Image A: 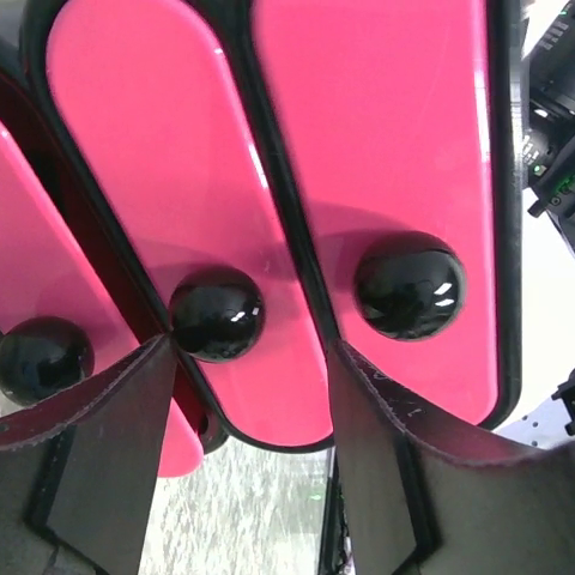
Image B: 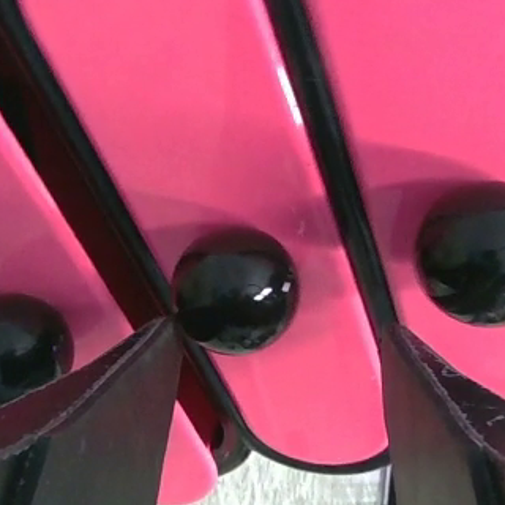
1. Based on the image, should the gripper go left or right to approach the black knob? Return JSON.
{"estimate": "left"}
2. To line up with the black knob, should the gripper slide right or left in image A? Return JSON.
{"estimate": "left"}
